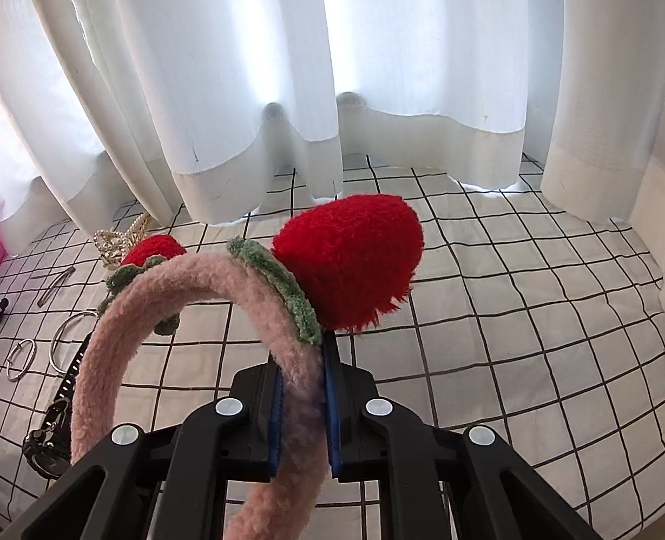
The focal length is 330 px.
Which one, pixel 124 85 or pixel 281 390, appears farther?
pixel 124 85

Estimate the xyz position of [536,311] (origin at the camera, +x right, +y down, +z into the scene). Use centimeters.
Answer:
(16.1, 3.3, 22.5)

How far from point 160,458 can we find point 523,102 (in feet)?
1.209

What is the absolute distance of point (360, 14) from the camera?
0.255 m

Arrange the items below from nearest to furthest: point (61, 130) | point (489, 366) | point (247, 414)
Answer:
1. point (247, 414)
2. point (489, 366)
3. point (61, 130)

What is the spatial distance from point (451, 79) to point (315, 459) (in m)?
0.337

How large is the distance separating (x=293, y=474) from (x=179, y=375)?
168mm

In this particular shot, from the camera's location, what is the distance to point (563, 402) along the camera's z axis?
0.567 ft

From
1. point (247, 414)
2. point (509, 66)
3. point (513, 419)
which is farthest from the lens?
point (509, 66)

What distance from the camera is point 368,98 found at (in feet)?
1.090

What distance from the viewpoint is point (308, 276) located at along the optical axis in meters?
0.108

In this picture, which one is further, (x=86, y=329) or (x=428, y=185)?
(x=428, y=185)

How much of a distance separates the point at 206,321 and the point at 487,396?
0.214 meters

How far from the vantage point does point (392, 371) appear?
0.209 m

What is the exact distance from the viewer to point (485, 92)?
0.258 meters

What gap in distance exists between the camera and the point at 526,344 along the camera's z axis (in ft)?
0.681

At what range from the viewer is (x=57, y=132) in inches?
10.82

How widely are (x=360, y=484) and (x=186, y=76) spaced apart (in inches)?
12.66

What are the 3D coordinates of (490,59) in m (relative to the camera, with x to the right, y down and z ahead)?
(0.148, -0.188, 0.233)

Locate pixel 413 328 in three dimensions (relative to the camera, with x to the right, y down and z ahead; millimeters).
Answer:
(58, 41, 230)

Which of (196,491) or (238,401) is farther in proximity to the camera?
(238,401)

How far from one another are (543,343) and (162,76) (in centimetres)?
36.5

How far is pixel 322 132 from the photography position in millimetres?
292
